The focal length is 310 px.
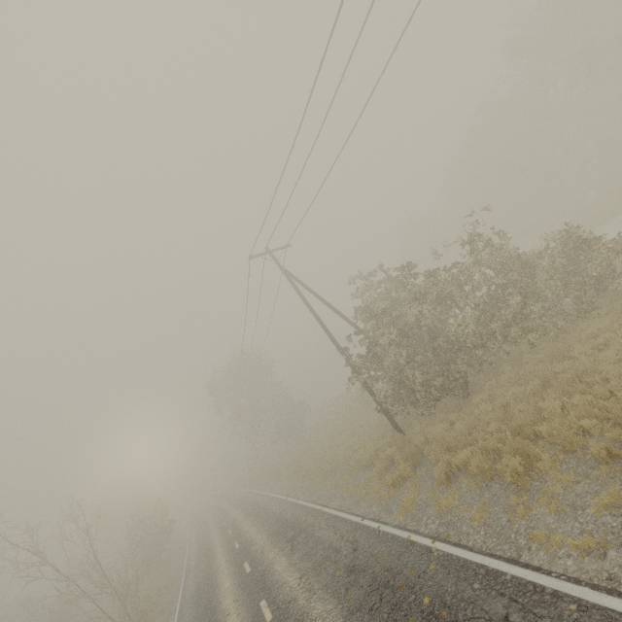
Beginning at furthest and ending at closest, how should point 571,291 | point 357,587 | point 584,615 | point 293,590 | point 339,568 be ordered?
point 571,291 > point 293,590 > point 339,568 > point 357,587 > point 584,615

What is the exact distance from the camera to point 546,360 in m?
10.9

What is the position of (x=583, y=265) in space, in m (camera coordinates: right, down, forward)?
(10.36, -1.72, 11.82)

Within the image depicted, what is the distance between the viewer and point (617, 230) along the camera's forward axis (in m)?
22.6

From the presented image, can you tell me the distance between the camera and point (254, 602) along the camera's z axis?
10.2 m

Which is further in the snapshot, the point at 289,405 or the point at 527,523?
the point at 289,405

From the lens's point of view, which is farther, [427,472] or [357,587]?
[427,472]

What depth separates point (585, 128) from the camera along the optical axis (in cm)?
3178

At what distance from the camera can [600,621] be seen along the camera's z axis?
379cm

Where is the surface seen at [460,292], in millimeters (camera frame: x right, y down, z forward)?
(5989, -761, 12484)

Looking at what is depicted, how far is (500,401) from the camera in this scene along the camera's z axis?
415 inches

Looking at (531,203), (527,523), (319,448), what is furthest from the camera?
(531,203)

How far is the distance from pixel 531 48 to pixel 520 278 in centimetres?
2789

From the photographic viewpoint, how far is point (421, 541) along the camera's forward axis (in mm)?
7312

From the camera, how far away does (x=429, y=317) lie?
44.7ft
